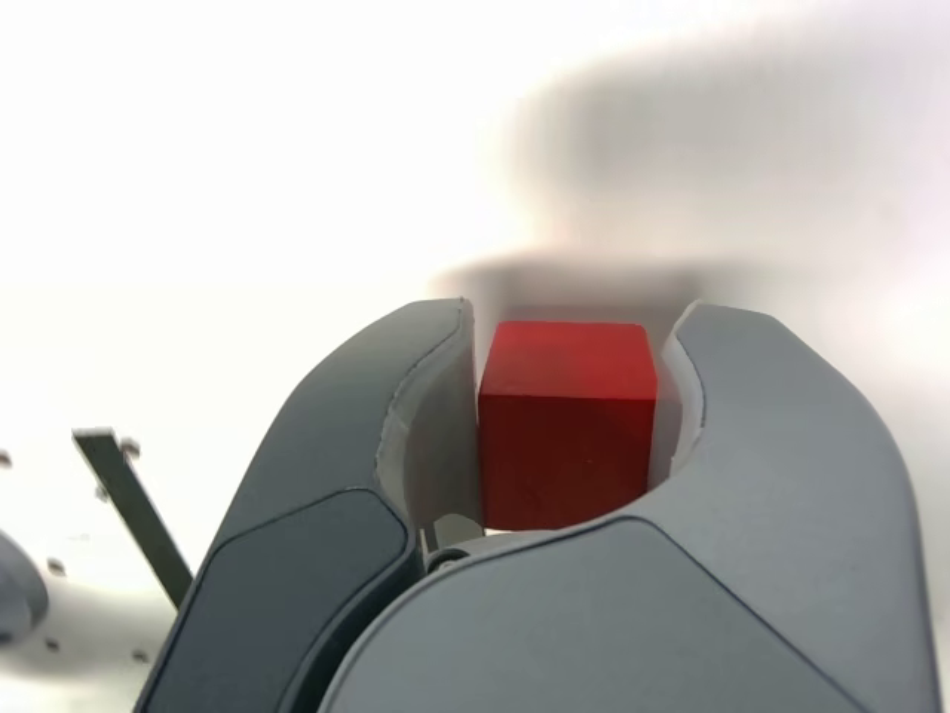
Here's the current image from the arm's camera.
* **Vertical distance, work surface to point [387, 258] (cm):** 0.0
